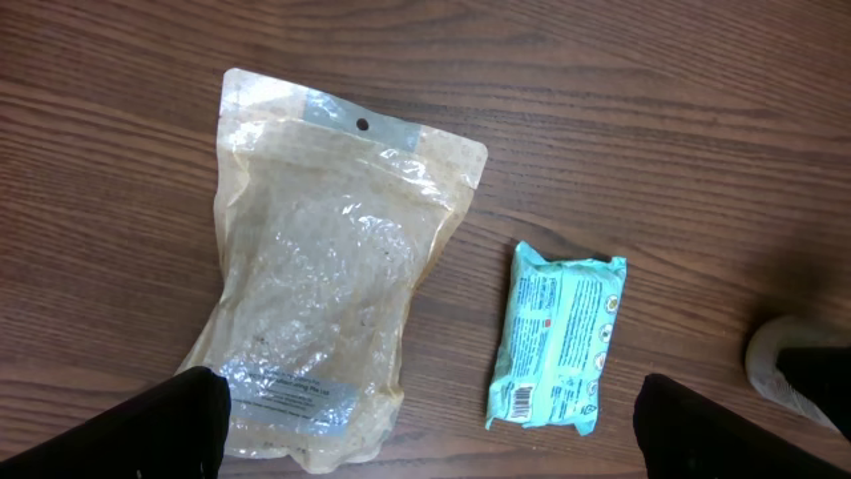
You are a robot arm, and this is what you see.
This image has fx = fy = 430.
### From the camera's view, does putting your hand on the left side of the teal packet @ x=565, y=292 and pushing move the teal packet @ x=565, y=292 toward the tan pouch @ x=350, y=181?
No

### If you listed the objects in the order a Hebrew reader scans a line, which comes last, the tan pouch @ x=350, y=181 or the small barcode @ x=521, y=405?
The tan pouch

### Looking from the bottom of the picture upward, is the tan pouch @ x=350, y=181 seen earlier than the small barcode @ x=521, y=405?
No

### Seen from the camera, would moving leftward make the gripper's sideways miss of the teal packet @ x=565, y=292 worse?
Yes

